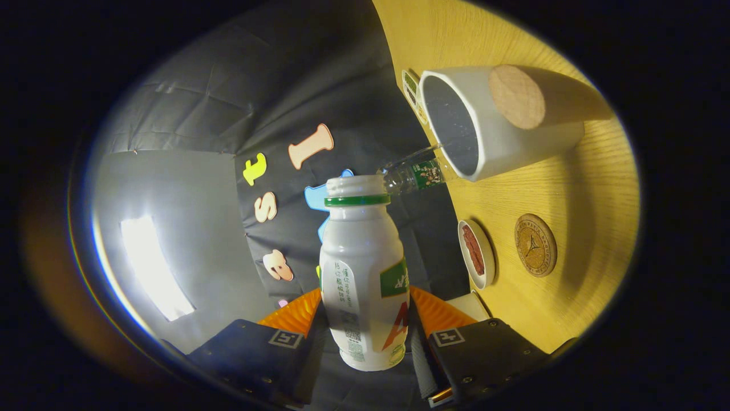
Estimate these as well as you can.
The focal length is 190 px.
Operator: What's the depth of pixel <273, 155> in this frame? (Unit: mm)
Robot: 927 mm
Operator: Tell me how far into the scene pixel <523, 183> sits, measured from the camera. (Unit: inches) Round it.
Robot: 6 in
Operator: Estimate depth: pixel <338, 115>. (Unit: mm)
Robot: 779 mm
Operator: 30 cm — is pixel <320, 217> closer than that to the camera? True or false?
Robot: False
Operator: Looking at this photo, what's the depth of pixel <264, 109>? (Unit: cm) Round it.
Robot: 83 cm
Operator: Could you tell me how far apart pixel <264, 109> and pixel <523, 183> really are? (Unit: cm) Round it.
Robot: 126 cm
